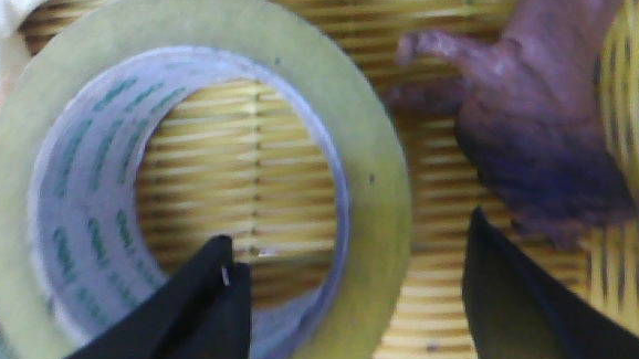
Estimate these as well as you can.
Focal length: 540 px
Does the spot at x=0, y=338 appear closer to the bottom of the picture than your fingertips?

Yes.

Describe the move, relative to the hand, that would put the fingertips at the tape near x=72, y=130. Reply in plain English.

The three-part move needed to put the fingertips on the tape near x=72, y=130 is 74 mm to the left, 19 mm up and 35 mm forward.

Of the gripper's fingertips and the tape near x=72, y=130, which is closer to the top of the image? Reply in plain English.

The tape near x=72, y=130 is nearer the top of the image than the gripper's fingertips.

